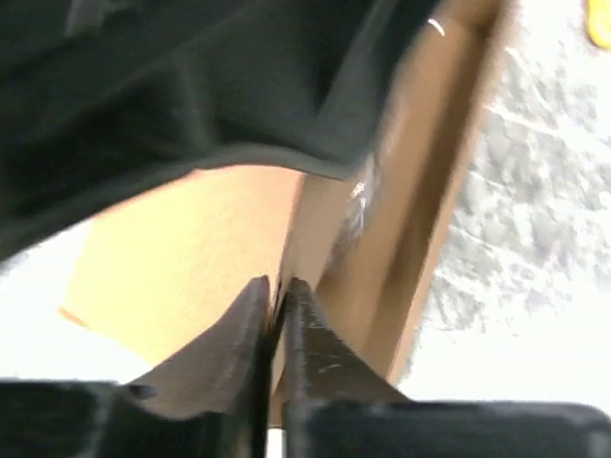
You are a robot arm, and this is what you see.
Seen from the camera, of pixel (96, 361) and pixel (535, 245) the further one is pixel (96, 361).
Seen from the camera, of pixel (0, 416) and pixel (400, 30) the further one is pixel (400, 30).
Taking depth into account, pixel (557, 323) and pixel (388, 239) are 4.3 inches apart.
From where the picture was taken, pixel (388, 239) is about 12.2 inches away.
The depth at pixel (557, 323) is 12.5 inches.
In this image, the depth of pixel (594, 201) is roughly 12.5 inches.
